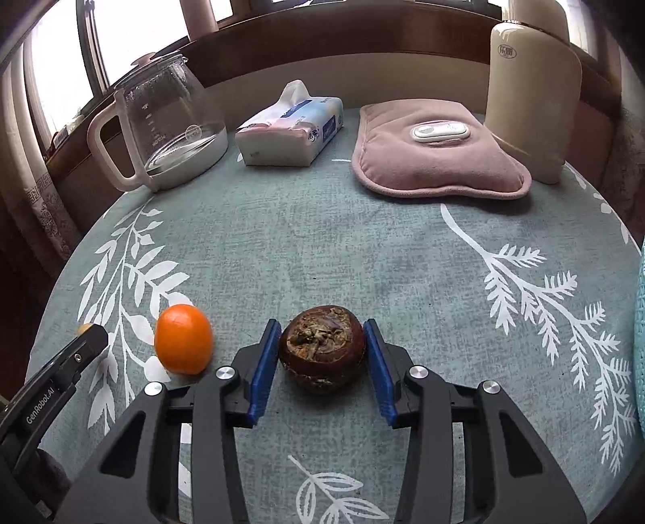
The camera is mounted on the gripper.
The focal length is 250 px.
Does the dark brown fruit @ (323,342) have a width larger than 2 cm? yes
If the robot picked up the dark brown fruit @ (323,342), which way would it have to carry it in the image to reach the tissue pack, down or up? up
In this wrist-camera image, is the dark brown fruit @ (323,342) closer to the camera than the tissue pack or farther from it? closer
